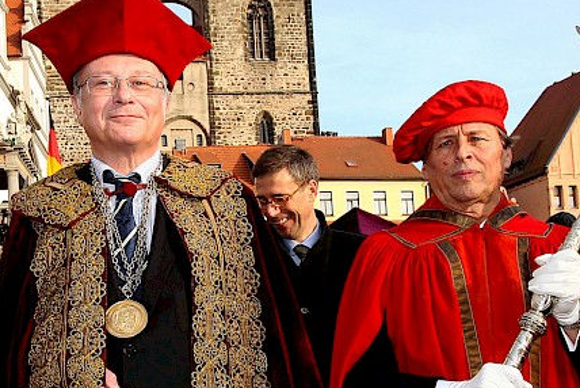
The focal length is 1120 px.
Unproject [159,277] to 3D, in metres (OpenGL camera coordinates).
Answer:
(-0.40, -0.26, -3.44)

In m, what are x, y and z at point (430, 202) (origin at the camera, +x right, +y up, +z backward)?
(0.54, -0.04, -4.47)

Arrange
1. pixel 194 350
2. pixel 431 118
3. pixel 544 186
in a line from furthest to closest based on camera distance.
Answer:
pixel 544 186 → pixel 431 118 → pixel 194 350

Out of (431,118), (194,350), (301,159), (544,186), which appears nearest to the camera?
(194,350)

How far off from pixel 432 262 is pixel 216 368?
124 centimetres

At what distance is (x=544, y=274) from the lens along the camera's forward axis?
3.83 metres

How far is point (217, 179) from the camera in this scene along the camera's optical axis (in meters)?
3.63

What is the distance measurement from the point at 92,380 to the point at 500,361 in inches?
64.1

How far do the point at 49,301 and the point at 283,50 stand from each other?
63.3m

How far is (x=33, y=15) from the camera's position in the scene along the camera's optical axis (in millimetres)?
49800

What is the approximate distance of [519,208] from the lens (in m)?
4.51

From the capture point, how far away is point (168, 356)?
10.9 feet

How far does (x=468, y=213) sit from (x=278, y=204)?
65.0 inches

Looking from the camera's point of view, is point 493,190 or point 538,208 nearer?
point 493,190

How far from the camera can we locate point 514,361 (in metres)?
3.69

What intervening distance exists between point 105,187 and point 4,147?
21.8 meters

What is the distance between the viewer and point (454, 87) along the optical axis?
429 cm

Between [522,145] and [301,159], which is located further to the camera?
[522,145]

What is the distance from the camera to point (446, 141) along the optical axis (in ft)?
14.1

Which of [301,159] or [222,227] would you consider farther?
[301,159]

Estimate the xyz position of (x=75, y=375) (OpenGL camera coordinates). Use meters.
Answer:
(-0.62, -0.53, -3.22)

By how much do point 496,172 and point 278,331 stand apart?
4.29 ft

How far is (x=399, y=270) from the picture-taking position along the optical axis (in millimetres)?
4258
